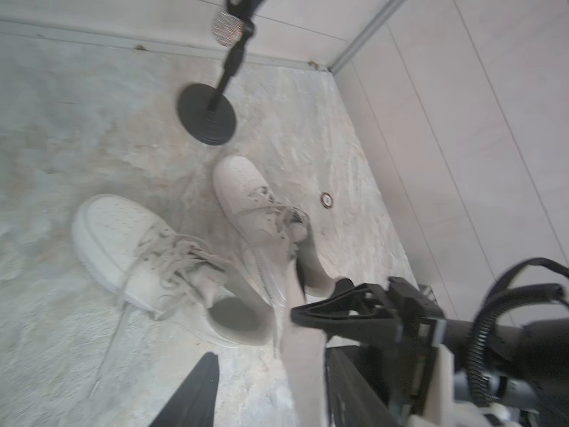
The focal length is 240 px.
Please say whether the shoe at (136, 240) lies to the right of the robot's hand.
Nope.
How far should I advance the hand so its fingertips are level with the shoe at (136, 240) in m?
0.183 m.
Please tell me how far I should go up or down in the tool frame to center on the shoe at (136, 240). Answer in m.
Down 0.056 m.
